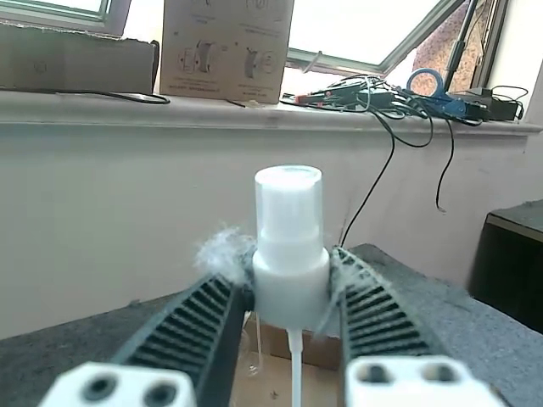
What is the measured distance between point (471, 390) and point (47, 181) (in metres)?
0.42

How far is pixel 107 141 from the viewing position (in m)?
0.41

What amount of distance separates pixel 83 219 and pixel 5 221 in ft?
0.24

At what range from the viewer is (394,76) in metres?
1.24

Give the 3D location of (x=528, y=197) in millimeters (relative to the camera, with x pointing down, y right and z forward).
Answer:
(-15, 724, 1083)

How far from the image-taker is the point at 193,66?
0.46 meters

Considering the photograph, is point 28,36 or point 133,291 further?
point 133,291

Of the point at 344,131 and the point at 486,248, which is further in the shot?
the point at 486,248

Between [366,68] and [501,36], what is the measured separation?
35.7 cm

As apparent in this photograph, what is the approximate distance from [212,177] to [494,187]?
2.525 ft

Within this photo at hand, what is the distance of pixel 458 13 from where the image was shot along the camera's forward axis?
1088mm

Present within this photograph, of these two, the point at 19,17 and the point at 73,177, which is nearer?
the point at 73,177

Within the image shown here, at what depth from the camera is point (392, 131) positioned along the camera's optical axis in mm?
601

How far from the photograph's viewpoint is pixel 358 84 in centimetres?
62.4

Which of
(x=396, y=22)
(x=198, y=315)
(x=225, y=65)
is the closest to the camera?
(x=198, y=315)

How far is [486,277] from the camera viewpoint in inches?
40.54

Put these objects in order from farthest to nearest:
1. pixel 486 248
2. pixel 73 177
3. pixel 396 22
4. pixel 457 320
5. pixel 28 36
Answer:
pixel 396 22 > pixel 486 248 > pixel 457 320 > pixel 73 177 > pixel 28 36

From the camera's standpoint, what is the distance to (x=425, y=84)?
778mm

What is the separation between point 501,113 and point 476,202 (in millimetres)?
210

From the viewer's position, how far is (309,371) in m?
0.43

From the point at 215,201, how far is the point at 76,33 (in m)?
0.25

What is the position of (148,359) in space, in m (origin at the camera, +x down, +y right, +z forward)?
(0.036, -0.028, 0.087)

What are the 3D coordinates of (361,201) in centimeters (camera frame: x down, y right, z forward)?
(-0.2, 16.2, 68.3)
